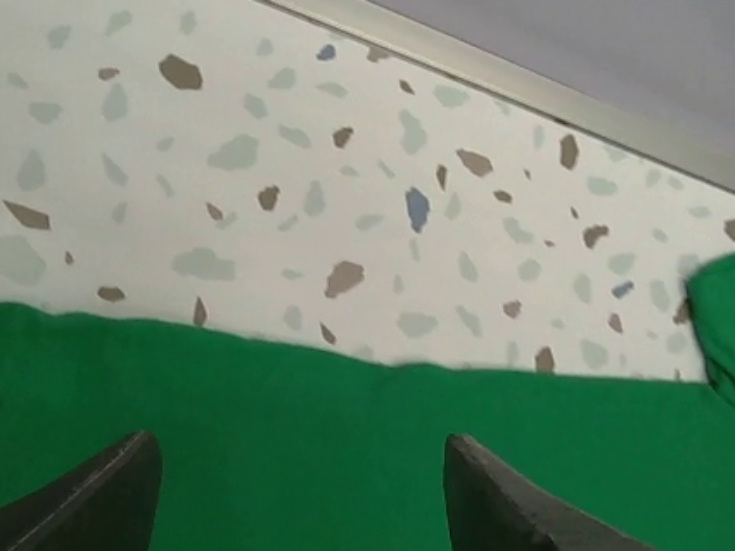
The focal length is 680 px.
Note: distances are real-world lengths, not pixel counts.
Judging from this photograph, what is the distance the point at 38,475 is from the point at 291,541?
10.4 cm

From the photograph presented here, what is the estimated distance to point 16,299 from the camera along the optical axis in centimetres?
25.1

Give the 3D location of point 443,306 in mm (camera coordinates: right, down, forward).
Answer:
(36, 15, 327)

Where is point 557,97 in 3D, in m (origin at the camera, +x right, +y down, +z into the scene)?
(0.104, -0.097, 0.384)

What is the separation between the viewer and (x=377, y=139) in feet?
1.08

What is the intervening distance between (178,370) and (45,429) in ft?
0.18

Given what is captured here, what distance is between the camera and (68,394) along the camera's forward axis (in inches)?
9.91

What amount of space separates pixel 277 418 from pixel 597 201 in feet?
0.71

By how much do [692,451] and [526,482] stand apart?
0.31 meters

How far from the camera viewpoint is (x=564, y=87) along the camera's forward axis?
387 mm

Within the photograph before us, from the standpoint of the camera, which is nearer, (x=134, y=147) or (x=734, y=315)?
(x=134, y=147)

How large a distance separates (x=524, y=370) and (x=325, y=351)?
106 mm

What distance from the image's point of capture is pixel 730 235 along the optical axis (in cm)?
41.9

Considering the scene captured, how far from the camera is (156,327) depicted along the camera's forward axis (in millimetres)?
270

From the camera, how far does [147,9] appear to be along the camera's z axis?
29.6 cm

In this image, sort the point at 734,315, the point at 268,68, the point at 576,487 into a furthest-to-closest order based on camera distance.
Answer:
the point at 734,315, the point at 576,487, the point at 268,68

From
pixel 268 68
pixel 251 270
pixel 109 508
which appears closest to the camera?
pixel 109 508

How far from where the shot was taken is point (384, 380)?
30.6 centimetres

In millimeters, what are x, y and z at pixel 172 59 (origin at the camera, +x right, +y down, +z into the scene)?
(-85, -93, 296)

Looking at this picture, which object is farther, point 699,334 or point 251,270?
point 699,334

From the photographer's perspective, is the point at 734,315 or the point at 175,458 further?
the point at 734,315

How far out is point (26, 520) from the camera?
0.09 m

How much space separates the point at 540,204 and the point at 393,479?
16.4cm
